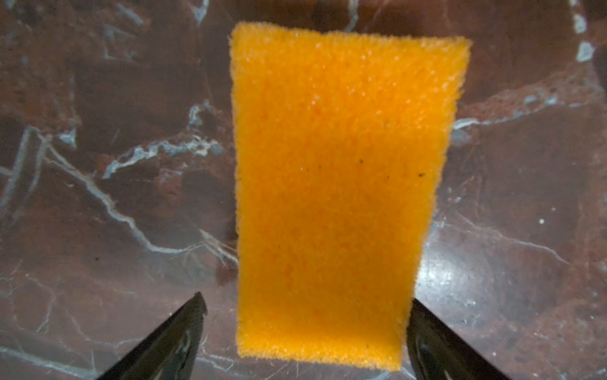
From the wrist camera, does the marble show up left or right of the gripper?
=> left
how much to move the arm left or right and up or down so it lines up with the fuzzy orange sponge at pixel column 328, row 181
[millimetres]
=> right 9; up 58
If the hand keeps moving straight where it points, how far until the fingertips are level with the marble? [millimetres] Digits only.
=> 25
In the gripper's frame of reference, is the marble up or down from the jaws' axis, and how much? [millimetres]
=> up 55
